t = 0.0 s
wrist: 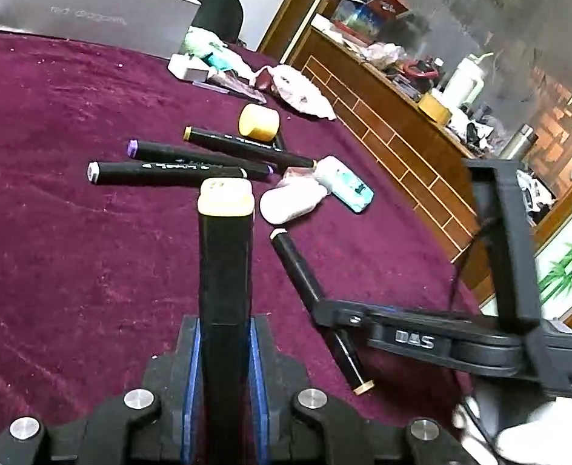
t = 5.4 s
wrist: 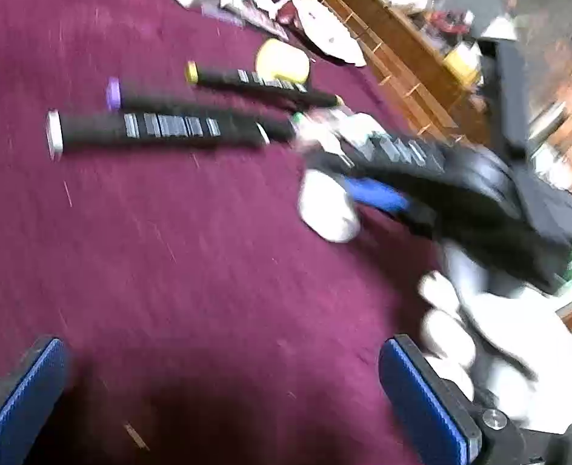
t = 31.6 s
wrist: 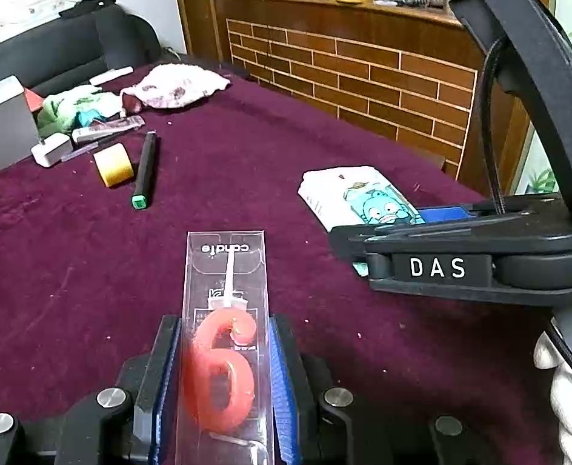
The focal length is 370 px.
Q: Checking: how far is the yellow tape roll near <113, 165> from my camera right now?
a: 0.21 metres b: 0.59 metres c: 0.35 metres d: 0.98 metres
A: c
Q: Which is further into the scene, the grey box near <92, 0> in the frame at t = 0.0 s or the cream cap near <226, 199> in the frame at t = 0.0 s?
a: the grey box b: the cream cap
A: a
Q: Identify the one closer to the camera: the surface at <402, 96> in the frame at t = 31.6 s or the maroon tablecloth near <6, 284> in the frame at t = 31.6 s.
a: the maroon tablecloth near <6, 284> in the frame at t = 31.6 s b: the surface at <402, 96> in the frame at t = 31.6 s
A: a
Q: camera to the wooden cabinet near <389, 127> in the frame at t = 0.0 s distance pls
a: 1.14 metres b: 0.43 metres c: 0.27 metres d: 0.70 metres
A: a
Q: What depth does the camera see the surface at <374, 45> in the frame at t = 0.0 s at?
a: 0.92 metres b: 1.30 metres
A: b
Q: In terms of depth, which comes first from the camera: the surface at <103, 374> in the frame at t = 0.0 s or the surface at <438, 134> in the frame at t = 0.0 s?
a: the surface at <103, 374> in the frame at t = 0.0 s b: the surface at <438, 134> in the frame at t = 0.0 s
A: a
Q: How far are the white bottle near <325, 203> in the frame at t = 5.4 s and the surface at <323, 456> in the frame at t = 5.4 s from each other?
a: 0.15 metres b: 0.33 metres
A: a
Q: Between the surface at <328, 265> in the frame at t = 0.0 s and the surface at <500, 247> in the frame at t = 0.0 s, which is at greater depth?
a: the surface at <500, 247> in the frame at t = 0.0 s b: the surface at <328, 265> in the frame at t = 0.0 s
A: b
